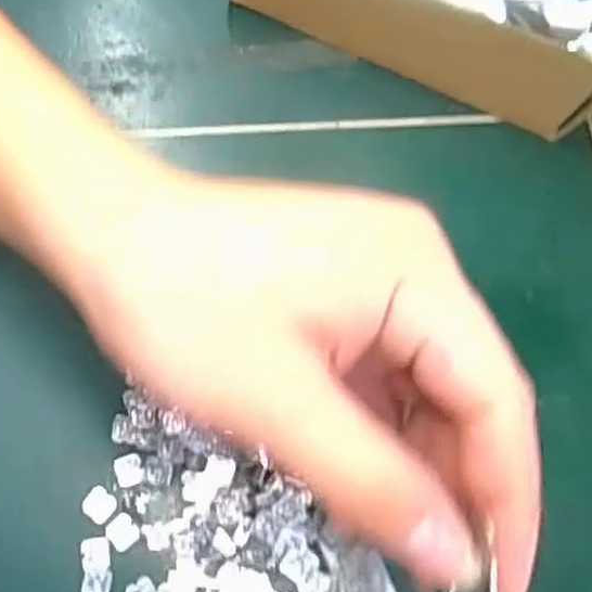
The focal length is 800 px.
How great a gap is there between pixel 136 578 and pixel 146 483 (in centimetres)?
3.3

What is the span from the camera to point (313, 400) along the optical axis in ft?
0.691

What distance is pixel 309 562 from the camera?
29.9 centimetres

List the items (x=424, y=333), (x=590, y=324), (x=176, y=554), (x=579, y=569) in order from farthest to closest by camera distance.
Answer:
(x=590, y=324) > (x=579, y=569) > (x=176, y=554) > (x=424, y=333)

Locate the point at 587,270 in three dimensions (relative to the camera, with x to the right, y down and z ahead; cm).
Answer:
(11.8, -1.2, 36.6)

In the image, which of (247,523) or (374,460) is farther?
(247,523)

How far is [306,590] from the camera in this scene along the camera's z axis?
0.296 metres

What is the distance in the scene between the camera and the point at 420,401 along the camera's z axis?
26.5 cm

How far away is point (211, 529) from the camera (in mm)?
296

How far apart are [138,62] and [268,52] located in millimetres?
61

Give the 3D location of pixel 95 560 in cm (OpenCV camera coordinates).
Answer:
(-7.2, 9.4, 28.6)

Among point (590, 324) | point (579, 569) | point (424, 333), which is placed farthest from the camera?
point (590, 324)

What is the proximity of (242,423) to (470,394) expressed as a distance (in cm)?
5.7

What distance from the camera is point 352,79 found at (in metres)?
0.373

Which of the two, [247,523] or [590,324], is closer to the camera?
[247,523]

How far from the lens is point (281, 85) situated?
0.372m

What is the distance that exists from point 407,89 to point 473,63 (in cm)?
3.3

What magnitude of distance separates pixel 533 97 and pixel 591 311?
0.092 metres

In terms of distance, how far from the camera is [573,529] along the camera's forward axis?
32.9 centimetres

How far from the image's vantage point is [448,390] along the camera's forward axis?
21.7 centimetres

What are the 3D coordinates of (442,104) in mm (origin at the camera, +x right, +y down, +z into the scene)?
(64, -87, 375)

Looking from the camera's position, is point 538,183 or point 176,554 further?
point 538,183
